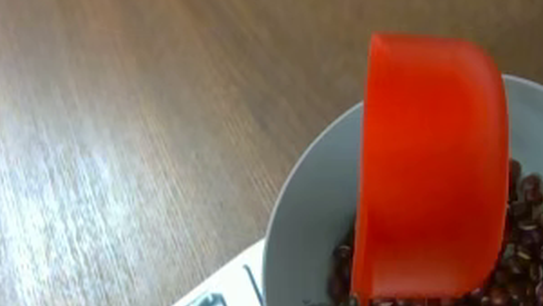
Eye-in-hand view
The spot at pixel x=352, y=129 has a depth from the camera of 0.209 m.
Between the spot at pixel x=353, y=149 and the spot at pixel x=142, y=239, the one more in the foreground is the spot at pixel x=353, y=149.
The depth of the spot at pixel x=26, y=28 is 0.496 m.
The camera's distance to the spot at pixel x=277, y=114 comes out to 0.337 m.
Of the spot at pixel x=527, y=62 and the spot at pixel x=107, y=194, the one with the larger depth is the spot at pixel x=107, y=194.
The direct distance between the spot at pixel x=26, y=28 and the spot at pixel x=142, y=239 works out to 0.244 m.
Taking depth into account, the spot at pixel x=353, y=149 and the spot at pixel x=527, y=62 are 0.126 m apart.
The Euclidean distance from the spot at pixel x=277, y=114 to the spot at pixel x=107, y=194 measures 0.116 m.
